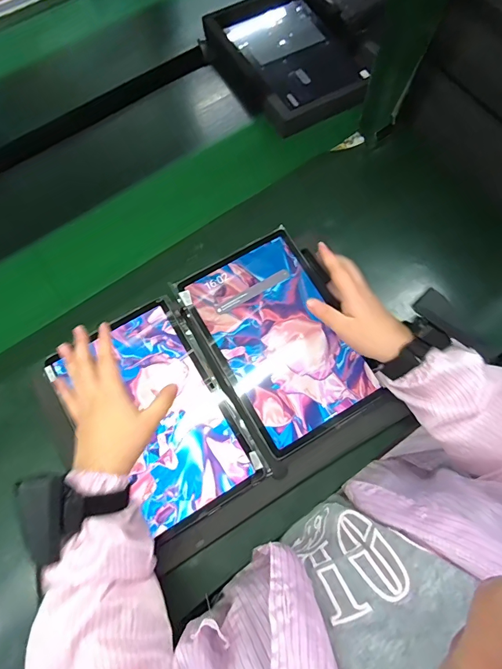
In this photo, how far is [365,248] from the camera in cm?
68.3

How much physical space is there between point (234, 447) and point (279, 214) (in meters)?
0.413

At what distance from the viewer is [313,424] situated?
0.463 meters

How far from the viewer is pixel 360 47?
2.210 feet

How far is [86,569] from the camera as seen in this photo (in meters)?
0.321

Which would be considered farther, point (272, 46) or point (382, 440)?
point (272, 46)

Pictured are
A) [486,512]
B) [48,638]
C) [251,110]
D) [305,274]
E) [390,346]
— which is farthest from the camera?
[251,110]

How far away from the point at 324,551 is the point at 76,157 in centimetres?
74.7

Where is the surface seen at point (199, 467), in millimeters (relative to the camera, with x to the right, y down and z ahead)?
(-59, 154, 447)

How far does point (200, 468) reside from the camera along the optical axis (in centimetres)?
44.7

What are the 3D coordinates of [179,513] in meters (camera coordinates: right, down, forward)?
(-0.079, 0.199, 0.432)

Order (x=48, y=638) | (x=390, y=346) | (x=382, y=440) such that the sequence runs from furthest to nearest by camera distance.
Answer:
(x=382, y=440) > (x=390, y=346) > (x=48, y=638)

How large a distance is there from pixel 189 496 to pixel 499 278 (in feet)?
1.781

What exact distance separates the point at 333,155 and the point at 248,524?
1.830 ft

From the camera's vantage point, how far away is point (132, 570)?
1.100 feet

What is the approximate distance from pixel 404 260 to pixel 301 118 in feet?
0.951

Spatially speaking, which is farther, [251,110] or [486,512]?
[251,110]

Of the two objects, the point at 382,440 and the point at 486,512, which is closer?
the point at 486,512

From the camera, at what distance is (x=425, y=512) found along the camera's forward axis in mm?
298

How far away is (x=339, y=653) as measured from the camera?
0.774 ft

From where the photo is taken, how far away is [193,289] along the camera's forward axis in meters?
0.506

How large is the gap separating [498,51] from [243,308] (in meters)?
0.471

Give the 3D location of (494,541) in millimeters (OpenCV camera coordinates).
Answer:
(160, 136, 254)
